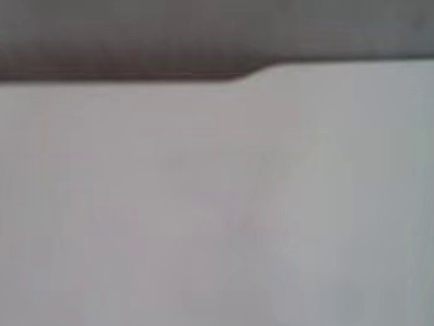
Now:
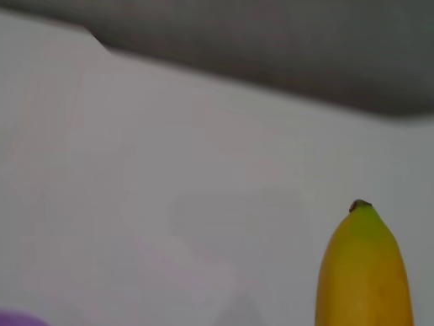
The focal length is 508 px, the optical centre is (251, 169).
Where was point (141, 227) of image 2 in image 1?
[11, 246]
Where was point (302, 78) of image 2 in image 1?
[145, 53]
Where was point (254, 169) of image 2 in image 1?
[107, 159]
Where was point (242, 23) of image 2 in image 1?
[68, 16]
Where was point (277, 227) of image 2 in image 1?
[133, 209]
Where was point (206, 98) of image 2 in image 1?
[53, 100]
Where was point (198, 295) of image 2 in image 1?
[70, 292]
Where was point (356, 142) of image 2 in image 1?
[197, 107]
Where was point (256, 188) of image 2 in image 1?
[111, 177]
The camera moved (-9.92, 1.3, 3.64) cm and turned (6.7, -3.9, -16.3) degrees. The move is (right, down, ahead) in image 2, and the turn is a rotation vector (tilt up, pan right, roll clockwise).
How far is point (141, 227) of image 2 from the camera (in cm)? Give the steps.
Match in image 1: (11, 246)
Lens distortion: small
Corrected for the turn = (11, 246) rotated by (-6.7, 3.9, 16.3) degrees = (28, 238)
Shift in x = 28 - 141 = -113 px
Pixels from centre = 28 - 251 = -223 px
Depth = (focal length × move right - pixels from centre × move ahead) / shift = (508 × (-9.92) - (-223) × 3.64) / (-113) = (-5039.36 - (-811.72)) / (-113) = -4227.64 / (-113) = 37.4 cm
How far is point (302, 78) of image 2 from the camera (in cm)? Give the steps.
Match in image 1: (145, 53)
Lens distortion: small
Corrected for the turn = (145, 53) rotated by (-6.7, 3.9, 16.3) degrees = (209, 95)
Shift in x = 209 - 302 = -93 px
Pixels from centre = 209 - 251 = -42 px
Depth = (focal length × move right - pixels from centre × move ahead) / shift = (508 × (-9.92) - (-42) × 3.64) / (-93) = (-5039.36 - (-152.88)) / (-93) = -4886.48 / (-93) = 52.5 cm
